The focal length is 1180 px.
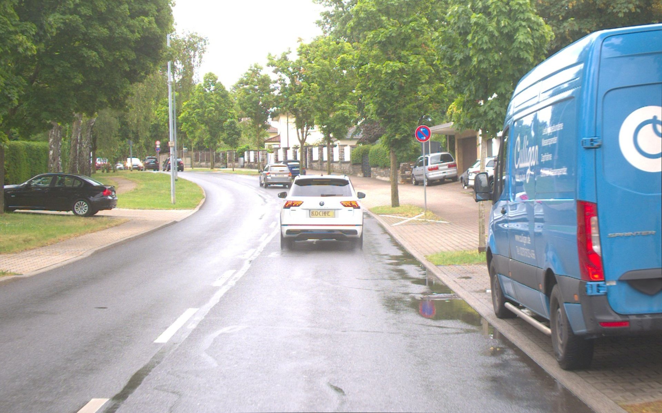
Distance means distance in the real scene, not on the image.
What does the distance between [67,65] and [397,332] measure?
71.9 feet

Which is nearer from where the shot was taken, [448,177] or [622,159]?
[622,159]

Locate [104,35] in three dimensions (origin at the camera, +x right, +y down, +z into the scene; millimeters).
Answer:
(-6073, -4483, 31937)

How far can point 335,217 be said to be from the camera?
2473 cm

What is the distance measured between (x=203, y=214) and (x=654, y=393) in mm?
35150

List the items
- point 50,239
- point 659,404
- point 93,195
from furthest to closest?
point 93,195
point 50,239
point 659,404

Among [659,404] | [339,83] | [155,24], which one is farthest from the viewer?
[339,83]

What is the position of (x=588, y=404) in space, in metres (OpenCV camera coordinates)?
(1.81, 1.41, 8.23)

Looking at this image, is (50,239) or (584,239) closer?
(584,239)

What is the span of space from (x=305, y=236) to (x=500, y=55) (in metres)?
6.17

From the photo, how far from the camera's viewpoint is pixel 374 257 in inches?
935

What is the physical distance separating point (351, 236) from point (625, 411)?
17.1 metres

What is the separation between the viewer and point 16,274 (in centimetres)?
1870

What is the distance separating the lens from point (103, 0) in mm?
31854

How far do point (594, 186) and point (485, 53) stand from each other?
1367 cm

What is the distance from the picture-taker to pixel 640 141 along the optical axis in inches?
325

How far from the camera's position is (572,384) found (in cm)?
904

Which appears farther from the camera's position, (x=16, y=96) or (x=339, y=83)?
(x=339, y=83)

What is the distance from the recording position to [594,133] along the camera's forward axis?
8.34m

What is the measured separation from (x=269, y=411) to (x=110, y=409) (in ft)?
3.59

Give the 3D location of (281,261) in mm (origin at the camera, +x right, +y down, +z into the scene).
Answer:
(-897, 1130, 22532)

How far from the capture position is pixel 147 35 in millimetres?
33010

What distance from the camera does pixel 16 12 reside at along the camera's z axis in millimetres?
24646
